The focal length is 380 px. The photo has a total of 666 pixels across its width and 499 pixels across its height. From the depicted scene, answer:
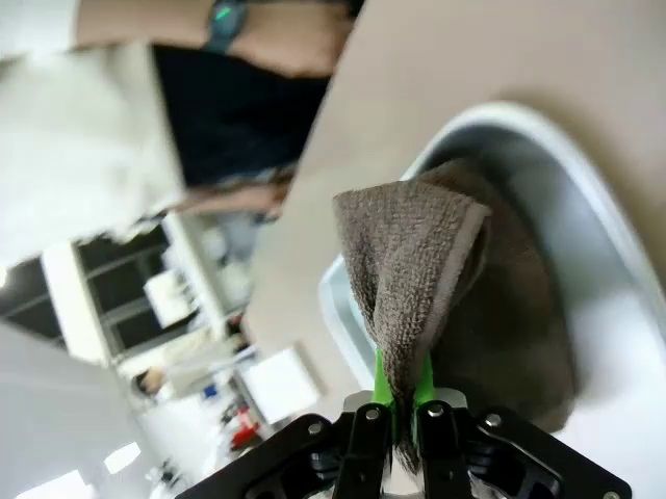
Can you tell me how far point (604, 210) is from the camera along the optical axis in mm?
106

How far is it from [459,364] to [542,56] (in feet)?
0.419

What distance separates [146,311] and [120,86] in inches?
224.16

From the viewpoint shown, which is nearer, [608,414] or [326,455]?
[326,455]

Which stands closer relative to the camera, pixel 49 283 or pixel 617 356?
pixel 617 356

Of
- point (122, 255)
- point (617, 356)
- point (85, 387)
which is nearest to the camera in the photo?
point (617, 356)

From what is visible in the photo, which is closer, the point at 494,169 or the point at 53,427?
the point at 494,169

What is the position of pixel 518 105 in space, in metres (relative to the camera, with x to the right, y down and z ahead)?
(0.081, -0.066, 0.138)

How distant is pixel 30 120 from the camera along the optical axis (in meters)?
0.278

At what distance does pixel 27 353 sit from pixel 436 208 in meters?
3.880

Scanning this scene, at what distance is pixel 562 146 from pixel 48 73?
16.13 inches

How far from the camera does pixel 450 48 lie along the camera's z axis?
0.154 m

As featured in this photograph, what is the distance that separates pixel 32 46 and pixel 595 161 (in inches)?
16.73

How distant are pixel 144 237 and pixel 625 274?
6205 mm

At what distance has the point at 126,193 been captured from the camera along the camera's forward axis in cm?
41.2

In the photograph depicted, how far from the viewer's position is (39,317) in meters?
4.304

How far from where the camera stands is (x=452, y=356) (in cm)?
14.3

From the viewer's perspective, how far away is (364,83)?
0.219 meters

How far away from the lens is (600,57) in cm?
9.4

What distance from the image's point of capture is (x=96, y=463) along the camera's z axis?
2.849m

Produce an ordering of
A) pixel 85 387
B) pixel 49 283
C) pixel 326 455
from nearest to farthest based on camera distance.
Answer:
1. pixel 326 455
2. pixel 85 387
3. pixel 49 283

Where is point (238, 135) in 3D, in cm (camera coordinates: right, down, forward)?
(-11.3, -16.0, 45.8)

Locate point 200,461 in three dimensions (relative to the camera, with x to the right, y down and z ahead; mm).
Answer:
(-1823, 2868, 4713)
